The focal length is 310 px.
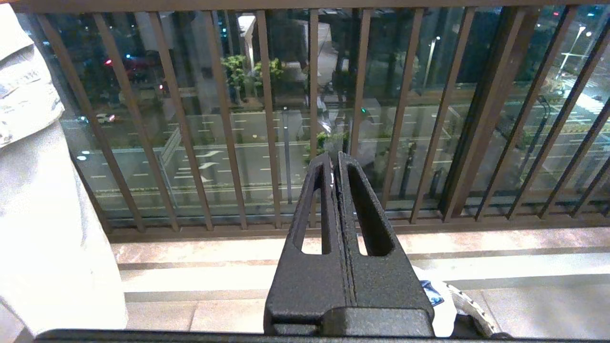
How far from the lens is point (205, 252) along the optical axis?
110.0 centimetres

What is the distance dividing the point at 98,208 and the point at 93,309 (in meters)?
0.592

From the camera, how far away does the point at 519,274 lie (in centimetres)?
124.4

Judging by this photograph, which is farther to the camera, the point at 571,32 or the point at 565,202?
the point at 565,202

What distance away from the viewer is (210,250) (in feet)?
3.640

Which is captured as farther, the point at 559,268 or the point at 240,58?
the point at 559,268

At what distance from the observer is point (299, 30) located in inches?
29.11

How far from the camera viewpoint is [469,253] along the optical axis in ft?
3.661

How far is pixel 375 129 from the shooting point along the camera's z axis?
3.054 feet

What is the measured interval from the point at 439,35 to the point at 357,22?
0.705 feet

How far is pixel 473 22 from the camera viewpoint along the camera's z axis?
2.510 feet

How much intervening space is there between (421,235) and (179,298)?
3.146ft

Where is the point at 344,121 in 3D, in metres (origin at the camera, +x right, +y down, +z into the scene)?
(0.120, -0.153, 0.906)

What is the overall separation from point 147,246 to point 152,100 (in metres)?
0.554

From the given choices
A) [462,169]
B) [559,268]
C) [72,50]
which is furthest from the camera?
[559,268]

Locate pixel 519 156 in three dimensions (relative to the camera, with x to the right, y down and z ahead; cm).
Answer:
(70.9, -5.8, 101.3)

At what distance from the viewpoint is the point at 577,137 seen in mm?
968

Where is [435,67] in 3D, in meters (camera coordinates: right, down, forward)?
(0.352, -0.283, 0.825)

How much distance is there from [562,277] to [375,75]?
117.9 cm

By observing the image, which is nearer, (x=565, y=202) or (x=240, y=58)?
(x=240, y=58)

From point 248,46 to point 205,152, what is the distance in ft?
1.148

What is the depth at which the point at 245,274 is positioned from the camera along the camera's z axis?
1.187 m

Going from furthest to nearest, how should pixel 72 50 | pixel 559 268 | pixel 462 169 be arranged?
pixel 559 268 → pixel 462 169 → pixel 72 50
